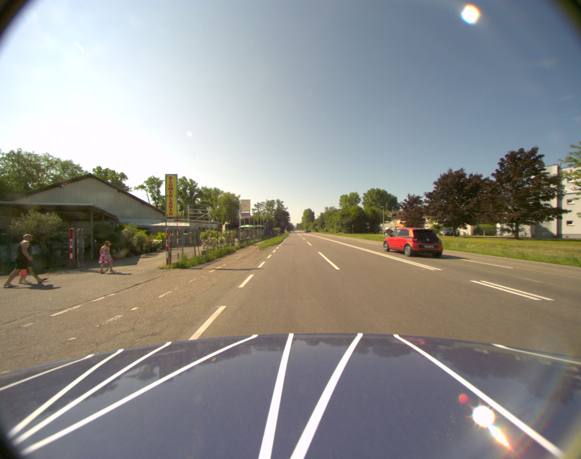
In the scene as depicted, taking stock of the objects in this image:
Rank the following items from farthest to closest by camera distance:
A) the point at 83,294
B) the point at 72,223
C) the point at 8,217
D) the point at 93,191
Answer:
the point at 93,191 → the point at 72,223 → the point at 8,217 → the point at 83,294

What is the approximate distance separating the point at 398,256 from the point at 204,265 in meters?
10.7

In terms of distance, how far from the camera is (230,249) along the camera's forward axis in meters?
15.7

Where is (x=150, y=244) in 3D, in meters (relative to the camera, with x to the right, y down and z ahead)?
(-12.04, 1.11, 17.33)

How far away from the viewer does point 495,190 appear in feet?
78.6

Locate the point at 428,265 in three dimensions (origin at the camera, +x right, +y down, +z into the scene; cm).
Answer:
(586, 144, 877)

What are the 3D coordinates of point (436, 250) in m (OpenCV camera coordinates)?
(6.04, 0.80, 8.51)

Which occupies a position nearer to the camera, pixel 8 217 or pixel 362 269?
pixel 362 269

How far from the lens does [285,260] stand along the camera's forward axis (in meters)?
11.1

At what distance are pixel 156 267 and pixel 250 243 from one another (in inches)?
549

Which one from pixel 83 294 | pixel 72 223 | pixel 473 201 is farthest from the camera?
pixel 473 201

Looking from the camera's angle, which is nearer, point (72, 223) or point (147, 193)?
point (72, 223)

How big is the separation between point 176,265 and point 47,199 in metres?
23.1

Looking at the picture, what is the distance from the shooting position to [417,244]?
32.2 feet

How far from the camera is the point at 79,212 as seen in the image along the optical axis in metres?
13.4

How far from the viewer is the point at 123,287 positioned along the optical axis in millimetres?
6919

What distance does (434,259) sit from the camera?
27.9ft

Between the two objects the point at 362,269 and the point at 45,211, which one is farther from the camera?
the point at 45,211

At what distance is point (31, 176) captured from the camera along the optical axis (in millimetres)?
26904

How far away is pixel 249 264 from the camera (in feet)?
34.7

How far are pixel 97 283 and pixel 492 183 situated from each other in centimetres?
3577

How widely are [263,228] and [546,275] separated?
3718 cm

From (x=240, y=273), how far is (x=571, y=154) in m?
28.1
